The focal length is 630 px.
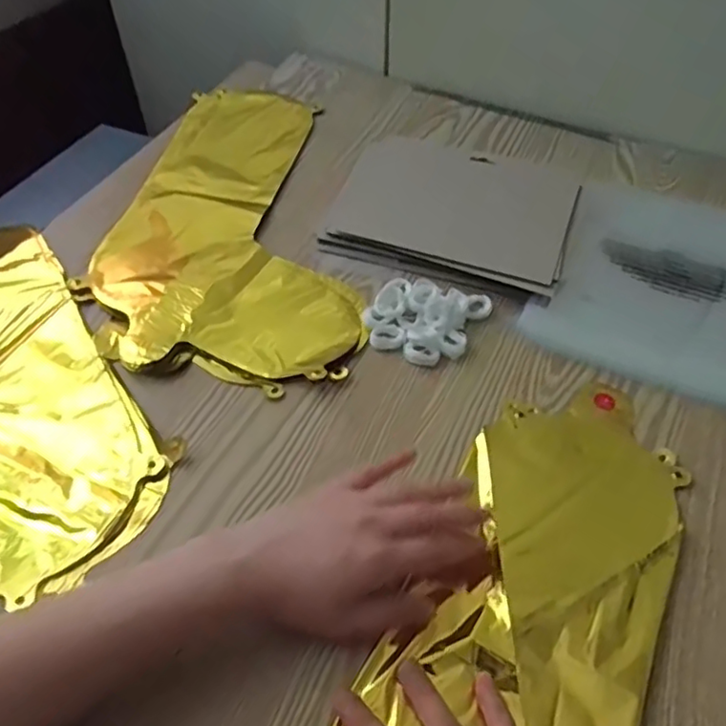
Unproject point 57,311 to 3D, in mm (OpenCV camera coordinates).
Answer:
(-252, -42, 519)

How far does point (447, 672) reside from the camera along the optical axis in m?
0.34

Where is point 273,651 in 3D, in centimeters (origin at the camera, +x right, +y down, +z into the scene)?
(-5.1, 16.3, 35.6)

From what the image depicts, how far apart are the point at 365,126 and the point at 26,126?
753 mm

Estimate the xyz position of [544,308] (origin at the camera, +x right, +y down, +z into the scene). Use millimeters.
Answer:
(152, -46, 525)

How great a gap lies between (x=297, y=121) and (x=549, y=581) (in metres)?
0.57

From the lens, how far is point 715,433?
17.70 inches

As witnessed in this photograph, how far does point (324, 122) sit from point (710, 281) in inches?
17.32

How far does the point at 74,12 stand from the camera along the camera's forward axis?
1.08 metres

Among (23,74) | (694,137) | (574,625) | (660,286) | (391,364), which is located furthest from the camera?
(23,74)

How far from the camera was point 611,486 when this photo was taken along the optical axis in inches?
16.40

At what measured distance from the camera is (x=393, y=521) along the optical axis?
34.9 cm

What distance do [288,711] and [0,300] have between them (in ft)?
1.32

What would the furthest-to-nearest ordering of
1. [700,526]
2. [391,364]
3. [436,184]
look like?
[436,184] > [391,364] > [700,526]

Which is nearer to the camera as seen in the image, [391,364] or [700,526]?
[700,526]

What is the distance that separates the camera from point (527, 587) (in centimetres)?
37.2

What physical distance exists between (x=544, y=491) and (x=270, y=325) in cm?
24.2

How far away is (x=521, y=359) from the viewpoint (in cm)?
49.3

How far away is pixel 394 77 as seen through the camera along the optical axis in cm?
78.3

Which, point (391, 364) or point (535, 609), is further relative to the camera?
point (391, 364)

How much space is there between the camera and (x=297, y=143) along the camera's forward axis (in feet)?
2.28

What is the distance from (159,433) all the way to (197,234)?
0.712 ft

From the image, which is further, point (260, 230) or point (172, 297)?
point (260, 230)
